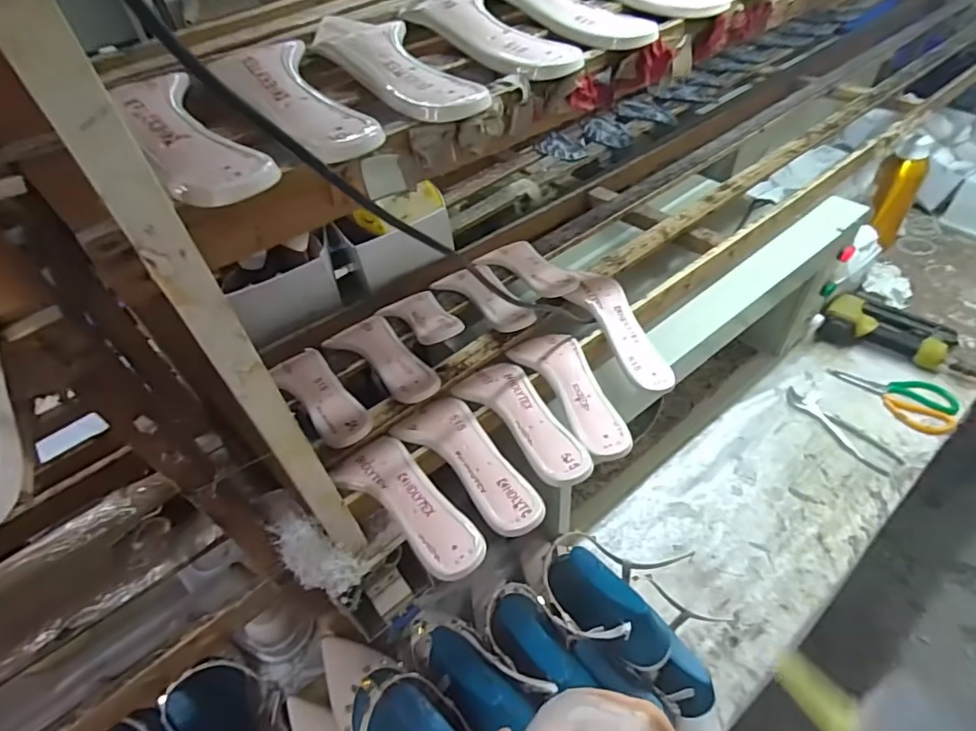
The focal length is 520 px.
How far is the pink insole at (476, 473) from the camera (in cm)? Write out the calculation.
Opposite edges: (419, 409), (540, 525)
Real size ~ 16.3 cm
Size in pixels = sqrt((540 - 419)**2 + (525 - 409)**2) = 168 px
Distance from the camera = focal length * real size / size in pixels = 520 * 16.3 / 168 = 50.5 cm
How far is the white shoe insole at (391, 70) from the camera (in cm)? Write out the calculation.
Opposite edges: (327, 16), (466, 119)
Real size ~ 12.2 cm
Size in pixels = sqrt((466 - 327)**2 + (119 - 16)**2) = 173 px
Distance from the camera = focal length * real size / size in pixels = 520 * 12.2 / 173 = 36.7 cm
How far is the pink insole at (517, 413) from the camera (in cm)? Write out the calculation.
Opposite edges: (477, 372), (588, 477)
Real size ~ 15.6 cm
Size in pixels = sqrt((588 - 477)**2 + (477 - 372)**2) = 153 px
Distance from the camera = focal length * real size / size in pixels = 520 * 15.6 / 153 = 53.0 cm
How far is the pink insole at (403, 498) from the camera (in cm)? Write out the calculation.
Opposite edges: (356, 451), (475, 570)
Real size ~ 15.3 cm
Size in pixels = sqrt((475 - 356)**2 + (570 - 451)**2) = 168 px
Distance from the camera = focal length * real size / size in pixels = 520 * 15.3 / 168 = 47.4 cm
